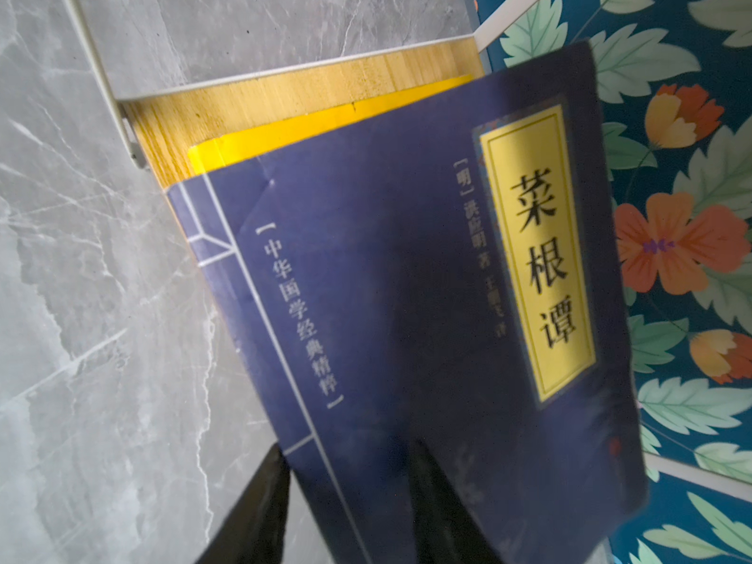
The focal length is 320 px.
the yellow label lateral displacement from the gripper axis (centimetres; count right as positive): 6.6
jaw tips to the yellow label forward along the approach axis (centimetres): 3.8
